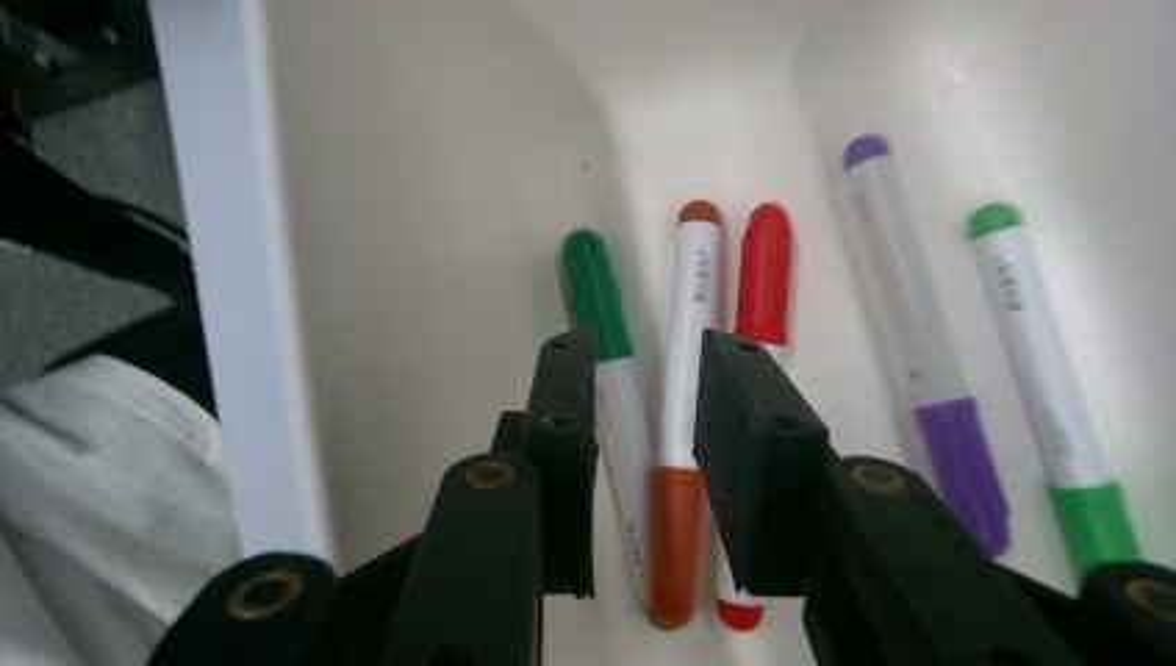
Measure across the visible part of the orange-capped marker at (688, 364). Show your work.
Physical size: about 14.2 cm
Edge pixels: (666, 628), (703, 200)
Apparent size = sqrt((703 - 666)^2 + (628 - 200)^2) = 430 px
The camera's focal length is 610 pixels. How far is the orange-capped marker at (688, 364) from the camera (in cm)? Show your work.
Depth = focal length * physical size / apparent size = 610 * 14.2 / 430 = 20.1 cm
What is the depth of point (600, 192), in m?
0.22
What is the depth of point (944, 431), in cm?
17.9
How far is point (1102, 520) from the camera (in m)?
0.17
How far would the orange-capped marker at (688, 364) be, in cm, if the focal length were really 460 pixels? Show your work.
Depth = focal length * physical size / apparent size = 460 * 14.2 / 430 = 15.2 cm
